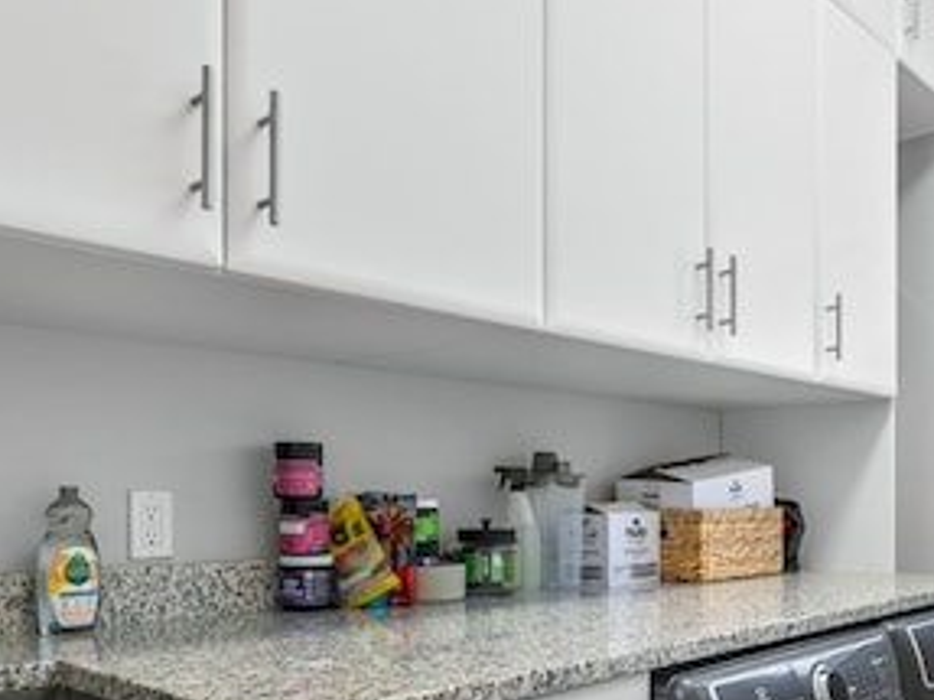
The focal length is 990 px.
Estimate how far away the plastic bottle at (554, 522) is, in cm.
206.4
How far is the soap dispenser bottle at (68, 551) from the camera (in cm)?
133.2
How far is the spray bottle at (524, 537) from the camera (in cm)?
201.8
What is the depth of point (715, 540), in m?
2.145
